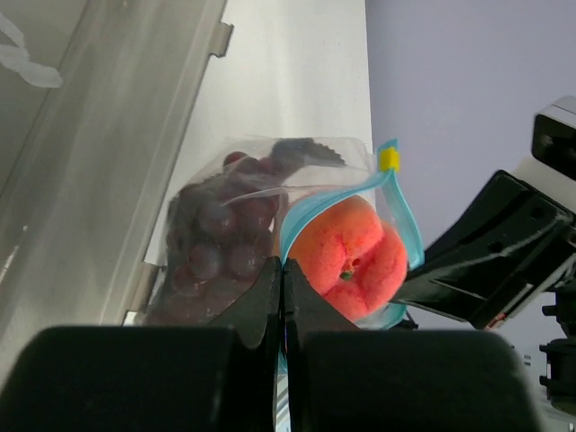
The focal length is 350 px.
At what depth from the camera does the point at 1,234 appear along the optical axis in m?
0.25

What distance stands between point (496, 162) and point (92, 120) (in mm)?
804

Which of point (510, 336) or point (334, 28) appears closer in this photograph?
point (334, 28)

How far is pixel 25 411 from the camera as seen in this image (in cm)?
2.8

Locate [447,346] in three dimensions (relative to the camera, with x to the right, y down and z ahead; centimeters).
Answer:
(1.5, 1.2, 3.2)

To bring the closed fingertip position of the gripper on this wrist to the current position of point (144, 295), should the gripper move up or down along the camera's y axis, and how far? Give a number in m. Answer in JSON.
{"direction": "down", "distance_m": 0.032}

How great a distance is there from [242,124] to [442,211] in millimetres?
610

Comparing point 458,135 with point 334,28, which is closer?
point 334,28

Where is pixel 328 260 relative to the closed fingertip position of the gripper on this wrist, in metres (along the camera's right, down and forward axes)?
(0.022, 0.002, 0.036)

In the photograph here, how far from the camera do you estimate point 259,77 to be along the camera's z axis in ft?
1.60

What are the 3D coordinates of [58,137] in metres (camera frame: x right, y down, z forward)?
(-0.184, -0.065, 0.276)

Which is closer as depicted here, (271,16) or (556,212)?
(556,212)

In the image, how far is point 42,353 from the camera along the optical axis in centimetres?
3.1

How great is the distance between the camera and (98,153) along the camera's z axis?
0.994ft

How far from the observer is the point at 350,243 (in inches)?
7.48

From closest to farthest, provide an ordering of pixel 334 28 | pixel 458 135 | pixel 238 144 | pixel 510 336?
1. pixel 238 144
2. pixel 334 28
3. pixel 510 336
4. pixel 458 135

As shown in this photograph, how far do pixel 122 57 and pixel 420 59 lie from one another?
731mm

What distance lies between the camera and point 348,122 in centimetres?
73.4

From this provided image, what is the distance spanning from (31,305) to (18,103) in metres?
0.15

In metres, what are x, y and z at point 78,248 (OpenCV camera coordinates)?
(-0.176, 0.025, 0.291)

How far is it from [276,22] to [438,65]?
18.73 inches

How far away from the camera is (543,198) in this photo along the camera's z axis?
226 mm

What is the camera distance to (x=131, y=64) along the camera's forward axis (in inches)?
12.74

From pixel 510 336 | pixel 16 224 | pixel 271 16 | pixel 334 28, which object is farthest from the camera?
pixel 510 336

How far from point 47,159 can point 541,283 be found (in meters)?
0.37

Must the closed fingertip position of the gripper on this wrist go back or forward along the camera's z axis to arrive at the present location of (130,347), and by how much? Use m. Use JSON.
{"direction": "back", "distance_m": 0.117}

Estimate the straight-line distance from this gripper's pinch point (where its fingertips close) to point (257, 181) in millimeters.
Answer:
66
